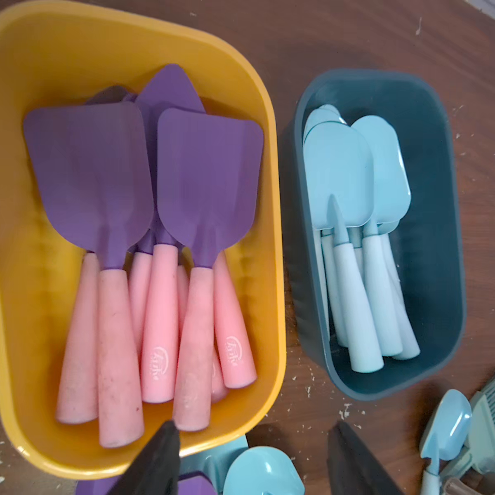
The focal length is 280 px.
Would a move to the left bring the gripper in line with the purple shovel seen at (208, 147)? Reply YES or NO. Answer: YES.
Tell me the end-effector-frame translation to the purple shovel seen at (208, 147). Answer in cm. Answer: Move the gripper 3.0 cm to the left, 6.6 cm up and 14.9 cm forward.
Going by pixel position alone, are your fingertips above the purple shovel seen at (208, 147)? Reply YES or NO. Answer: NO.
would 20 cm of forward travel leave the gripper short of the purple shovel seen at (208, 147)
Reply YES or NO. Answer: NO.
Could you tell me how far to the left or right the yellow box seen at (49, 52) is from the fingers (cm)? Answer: 11.7 cm to the left, approximately.
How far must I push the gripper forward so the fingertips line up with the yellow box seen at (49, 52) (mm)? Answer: 132 mm more.
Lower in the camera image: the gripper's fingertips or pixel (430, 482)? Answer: Pixel (430, 482) is lower in the camera image.
